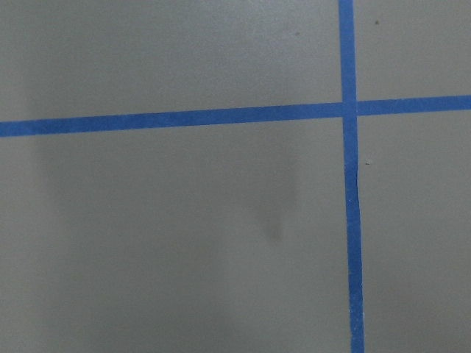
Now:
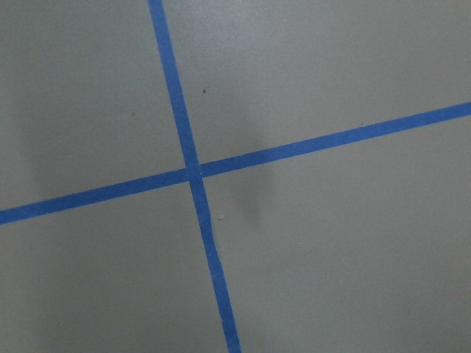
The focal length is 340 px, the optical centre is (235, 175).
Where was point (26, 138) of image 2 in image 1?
[180, 41]
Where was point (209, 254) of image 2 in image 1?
[349, 200]
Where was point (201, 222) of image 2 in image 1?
[347, 163]
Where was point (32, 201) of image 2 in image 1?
[174, 110]
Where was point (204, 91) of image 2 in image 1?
[376, 22]
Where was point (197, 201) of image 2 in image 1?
[347, 141]
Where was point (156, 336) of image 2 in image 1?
[277, 277]
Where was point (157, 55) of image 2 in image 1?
out of view
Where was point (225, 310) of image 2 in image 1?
[354, 262]
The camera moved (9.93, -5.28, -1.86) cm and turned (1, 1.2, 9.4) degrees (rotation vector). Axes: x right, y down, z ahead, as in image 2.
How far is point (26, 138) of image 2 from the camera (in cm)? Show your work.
Same point in image 1: (180, 41)
Lens distortion: small
Without the rotation = (180, 41) rotated by (-1, -1.2, -9.4) degrees = (152, 59)
Disparity in x = 152 - 26 = 126 px
Pixels from centre = 152 - 235 = -83 px
Depth = (focal length * move right - pixels from centre * move ahead) / disparity = (340 * 9.93 - (-83) * (-1.86)) / 126 = (3376.2 - 154.38) / 126 = 3221.82 / 126 = 25.6 cm
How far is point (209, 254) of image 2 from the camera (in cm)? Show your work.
Same point in image 1: (349, 200)
Lens distortion: small
Without the rotation = (349, 200) rotated by (-1, -1.2, -9.4) degrees = (344, 187)
Disparity in x = 344 - 209 = 135 px
Pixels from centre = 344 - 235 = 109 px
Depth = (focal length * move right - pixels from centre * move ahead) / disparity = (340 * 9.93 - 109 * (-1.86)) / 135 = (3376.2 - (-202.74)) / 135 = 3578.94 / 135 = 26.5 cm
